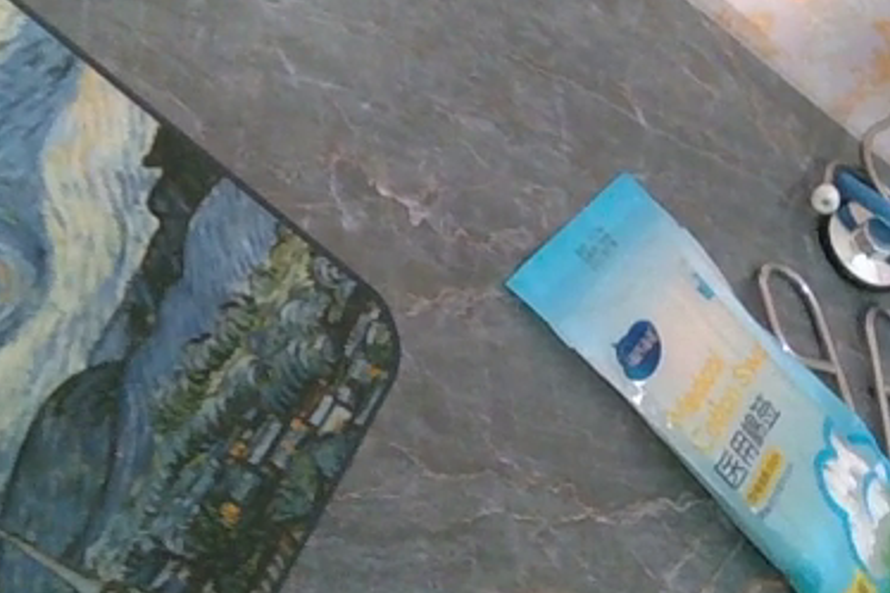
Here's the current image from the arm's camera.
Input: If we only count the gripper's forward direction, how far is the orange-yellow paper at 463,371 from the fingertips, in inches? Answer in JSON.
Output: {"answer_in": null}
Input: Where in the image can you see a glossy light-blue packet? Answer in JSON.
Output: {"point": [724, 427]}
